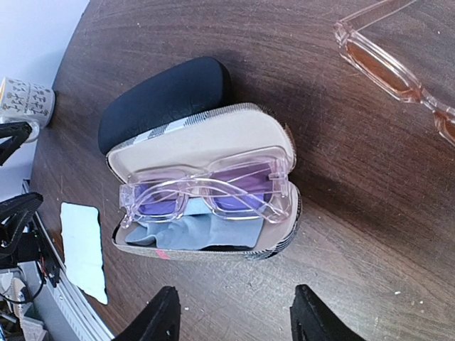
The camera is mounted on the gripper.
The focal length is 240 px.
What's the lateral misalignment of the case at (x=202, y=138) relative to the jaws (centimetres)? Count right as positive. -2.0
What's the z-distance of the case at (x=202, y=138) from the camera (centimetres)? 15.1
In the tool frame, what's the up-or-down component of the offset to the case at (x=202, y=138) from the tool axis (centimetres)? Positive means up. 4.4
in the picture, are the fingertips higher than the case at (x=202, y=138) no
